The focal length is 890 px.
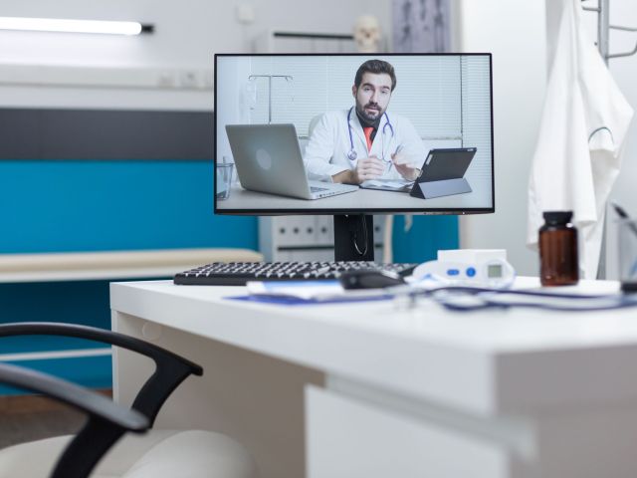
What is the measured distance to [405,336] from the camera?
2.23 feet

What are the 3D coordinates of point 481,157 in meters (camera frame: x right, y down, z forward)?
(0.31, -0.16, 1.71)

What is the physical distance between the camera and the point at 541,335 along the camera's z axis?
0.67 meters

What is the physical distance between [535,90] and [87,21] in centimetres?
209

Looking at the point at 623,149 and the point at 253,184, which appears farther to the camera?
the point at 623,149

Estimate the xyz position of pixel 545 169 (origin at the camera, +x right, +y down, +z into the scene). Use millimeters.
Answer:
(739, -225, 2904)

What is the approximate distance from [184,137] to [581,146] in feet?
6.80

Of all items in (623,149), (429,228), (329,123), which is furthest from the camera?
(429,228)

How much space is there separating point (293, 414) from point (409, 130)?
0.58 metres

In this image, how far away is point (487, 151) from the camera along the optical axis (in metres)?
1.71

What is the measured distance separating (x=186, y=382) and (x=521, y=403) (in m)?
1.11

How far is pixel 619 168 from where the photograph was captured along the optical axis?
2883 mm

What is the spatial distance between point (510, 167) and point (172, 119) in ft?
5.44

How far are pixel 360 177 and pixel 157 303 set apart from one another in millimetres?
545

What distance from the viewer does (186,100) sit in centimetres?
432

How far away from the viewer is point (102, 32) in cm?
421

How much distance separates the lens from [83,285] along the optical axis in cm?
415

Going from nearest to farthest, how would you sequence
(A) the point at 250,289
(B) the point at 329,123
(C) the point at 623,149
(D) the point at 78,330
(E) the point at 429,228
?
1. (A) the point at 250,289
2. (D) the point at 78,330
3. (B) the point at 329,123
4. (C) the point at 623,149
5. (E) the point at 429,228

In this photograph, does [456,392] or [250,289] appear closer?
[456,392]

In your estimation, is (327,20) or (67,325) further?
(327,20)

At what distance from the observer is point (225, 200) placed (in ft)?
5.69

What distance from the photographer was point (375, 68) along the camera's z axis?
173cm

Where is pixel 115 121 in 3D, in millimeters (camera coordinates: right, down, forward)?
(-949, -548, 4188)
